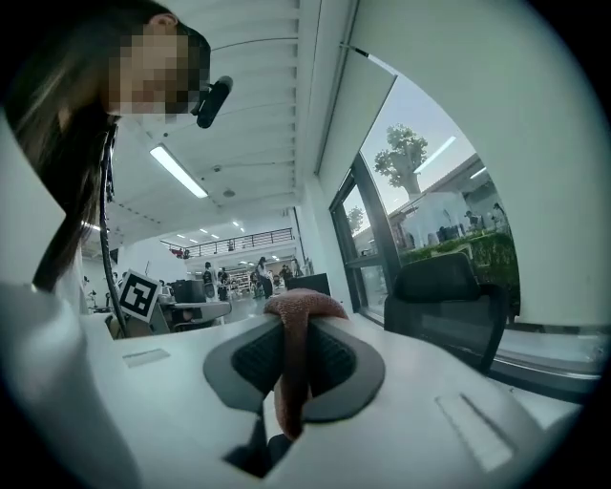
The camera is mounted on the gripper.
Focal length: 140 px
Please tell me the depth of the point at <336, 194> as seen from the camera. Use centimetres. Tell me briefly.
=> The point at <336, 194> has a depth from the camera of 168.4 centimetres.
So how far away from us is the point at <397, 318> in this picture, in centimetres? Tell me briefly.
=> Measured from the camera, the point at <397, 318> is 54.5 centimetres away.
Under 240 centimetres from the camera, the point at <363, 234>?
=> yep
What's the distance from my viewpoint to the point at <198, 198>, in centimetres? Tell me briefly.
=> In this image, the depth of the point at <198, 198> is roughly 257.1 centimetres.
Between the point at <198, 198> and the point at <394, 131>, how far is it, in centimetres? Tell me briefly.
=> The straight-line distance between the point at <394, 131> and the point at <198, 198> is 335.5 centimetres.
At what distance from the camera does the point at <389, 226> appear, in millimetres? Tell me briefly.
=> The point at <389, 226> has a depth from the camera of 1012 millimetres.
